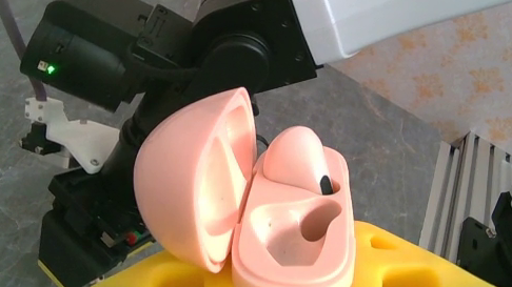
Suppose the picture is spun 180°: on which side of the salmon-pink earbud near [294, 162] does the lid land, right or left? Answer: right
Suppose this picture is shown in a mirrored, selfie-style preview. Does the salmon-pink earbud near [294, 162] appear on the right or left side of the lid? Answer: left
